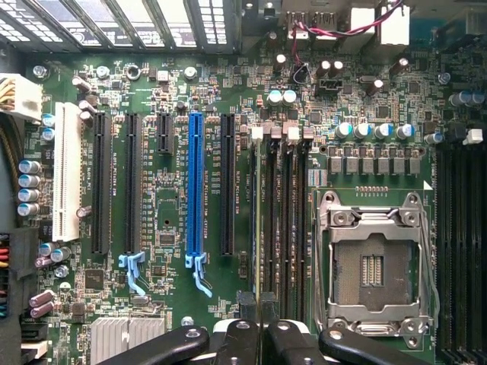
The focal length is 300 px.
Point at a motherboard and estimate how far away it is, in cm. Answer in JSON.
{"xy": [208, 186], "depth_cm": 19.8}
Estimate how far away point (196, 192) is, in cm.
19.1
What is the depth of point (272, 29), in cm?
19.3
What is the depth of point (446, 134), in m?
0.196
